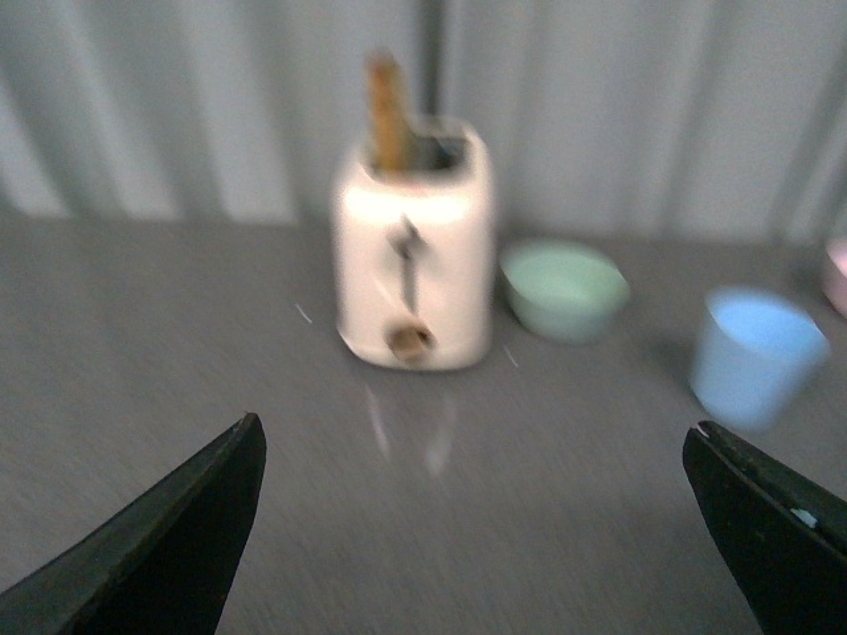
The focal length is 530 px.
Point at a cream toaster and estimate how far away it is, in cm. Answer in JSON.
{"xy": [413, 232], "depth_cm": 37.5}
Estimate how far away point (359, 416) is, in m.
0.423
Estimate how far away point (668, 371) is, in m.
0.475
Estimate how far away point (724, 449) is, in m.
0.089
